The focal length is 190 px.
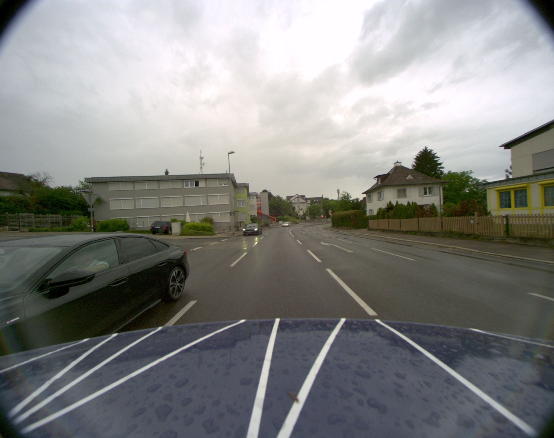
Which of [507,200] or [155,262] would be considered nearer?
[155,262]

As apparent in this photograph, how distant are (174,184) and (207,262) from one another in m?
31.2

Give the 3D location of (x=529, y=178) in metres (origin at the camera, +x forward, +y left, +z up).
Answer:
(13.37, -17.26, 2.92)

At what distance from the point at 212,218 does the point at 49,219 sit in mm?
19514

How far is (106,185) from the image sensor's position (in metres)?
32.6

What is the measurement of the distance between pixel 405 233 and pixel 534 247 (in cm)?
800

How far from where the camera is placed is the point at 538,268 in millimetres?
5882

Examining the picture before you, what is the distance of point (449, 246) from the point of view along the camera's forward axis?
9605mm

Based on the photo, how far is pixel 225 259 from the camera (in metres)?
8.86

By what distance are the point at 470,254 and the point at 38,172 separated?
48.6 meters

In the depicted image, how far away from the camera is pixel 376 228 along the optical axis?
20.8m

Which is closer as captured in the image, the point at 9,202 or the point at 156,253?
the point at 156,253

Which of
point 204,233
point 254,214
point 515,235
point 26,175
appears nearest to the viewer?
point 515,235

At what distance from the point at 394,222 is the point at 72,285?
1989cm

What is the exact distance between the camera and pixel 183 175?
111 feet

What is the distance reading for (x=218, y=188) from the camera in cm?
3503

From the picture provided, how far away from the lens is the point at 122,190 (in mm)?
32886

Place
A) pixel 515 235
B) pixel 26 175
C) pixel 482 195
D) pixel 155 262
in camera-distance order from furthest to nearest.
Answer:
pixel 482 195 > pixel 26 175 > pixel 515 235 > pixel 155 262

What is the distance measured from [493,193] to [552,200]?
3421 mm

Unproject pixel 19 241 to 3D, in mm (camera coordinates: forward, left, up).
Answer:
(13891, 18485, -1453)

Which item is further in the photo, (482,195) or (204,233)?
(482,195)

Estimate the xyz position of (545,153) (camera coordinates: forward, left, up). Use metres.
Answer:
(14.30, -19.64, 4.95)

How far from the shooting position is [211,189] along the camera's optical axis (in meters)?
34.9
